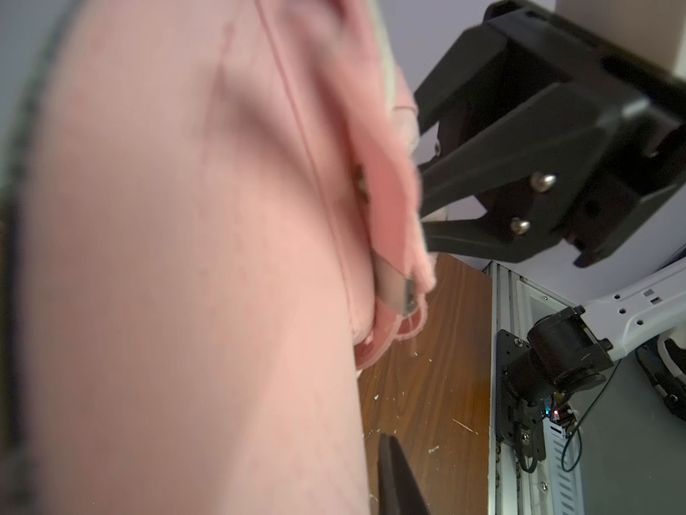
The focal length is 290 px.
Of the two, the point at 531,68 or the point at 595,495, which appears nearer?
the point at 531,68

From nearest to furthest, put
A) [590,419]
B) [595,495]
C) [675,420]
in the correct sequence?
[595,495], [590,419], [675,420]

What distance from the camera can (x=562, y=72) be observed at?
3.81 inches

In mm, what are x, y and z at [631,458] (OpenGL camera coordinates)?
(437, -283, -394)

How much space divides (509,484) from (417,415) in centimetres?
13.3

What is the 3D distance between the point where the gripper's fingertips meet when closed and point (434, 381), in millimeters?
351

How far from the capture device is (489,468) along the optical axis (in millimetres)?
334

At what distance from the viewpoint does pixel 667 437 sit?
440 millimetres

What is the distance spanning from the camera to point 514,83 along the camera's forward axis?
11.2 cm

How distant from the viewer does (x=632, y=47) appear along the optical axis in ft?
0.338

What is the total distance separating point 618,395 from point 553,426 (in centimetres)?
19.3

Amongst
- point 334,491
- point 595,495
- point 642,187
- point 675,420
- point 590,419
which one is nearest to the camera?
point 334,491

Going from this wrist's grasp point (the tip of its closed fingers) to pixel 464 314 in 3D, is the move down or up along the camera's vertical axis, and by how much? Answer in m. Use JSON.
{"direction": "down", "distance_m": 0.041}

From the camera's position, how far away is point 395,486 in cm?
6.6

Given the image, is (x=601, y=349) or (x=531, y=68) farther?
(x=601, y=349)

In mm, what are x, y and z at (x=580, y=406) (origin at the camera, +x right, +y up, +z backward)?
(385, -224, -434)

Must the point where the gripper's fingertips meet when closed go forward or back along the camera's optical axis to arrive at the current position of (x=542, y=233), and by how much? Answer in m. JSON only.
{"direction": "forward", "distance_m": 0.029}

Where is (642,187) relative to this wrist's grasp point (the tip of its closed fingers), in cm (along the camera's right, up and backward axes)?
(9.9, 8.0, -0.6)

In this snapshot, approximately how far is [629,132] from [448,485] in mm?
358

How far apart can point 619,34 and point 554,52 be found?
2.7 cm

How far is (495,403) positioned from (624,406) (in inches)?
10.74

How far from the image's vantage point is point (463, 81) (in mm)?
108

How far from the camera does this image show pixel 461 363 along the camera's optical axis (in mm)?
432

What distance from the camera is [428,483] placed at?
305mm

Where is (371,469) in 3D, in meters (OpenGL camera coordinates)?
(0.031, -0.218, -0.300)

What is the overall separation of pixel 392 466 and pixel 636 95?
4.92 inches

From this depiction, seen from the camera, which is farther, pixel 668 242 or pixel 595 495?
pixel 668 242
